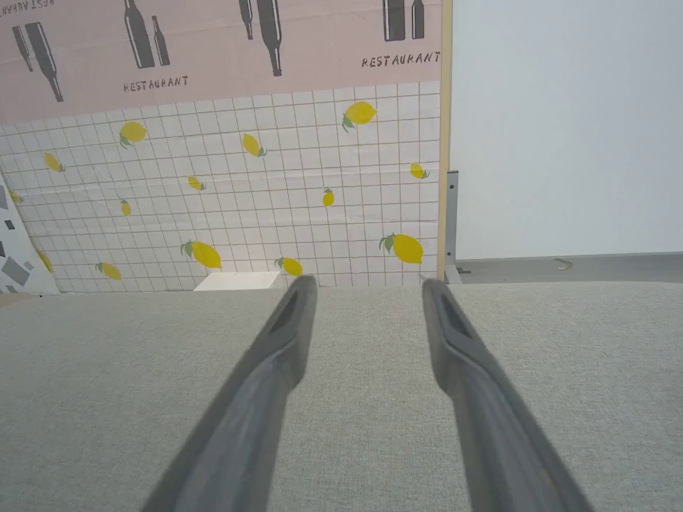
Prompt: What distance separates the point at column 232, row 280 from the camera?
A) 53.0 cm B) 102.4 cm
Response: B) 102.4 cm

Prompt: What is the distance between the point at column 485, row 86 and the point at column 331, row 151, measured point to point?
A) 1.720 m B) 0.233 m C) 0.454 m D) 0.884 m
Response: C) 0.454 m

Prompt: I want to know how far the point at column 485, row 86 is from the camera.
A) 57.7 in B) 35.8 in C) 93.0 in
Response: B) 35.8 in

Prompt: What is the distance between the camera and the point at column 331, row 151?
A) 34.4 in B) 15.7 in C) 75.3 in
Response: A) 34.4 in

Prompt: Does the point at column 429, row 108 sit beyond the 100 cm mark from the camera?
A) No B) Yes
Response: A) No

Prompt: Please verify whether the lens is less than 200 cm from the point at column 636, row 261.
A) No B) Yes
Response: B) Yes

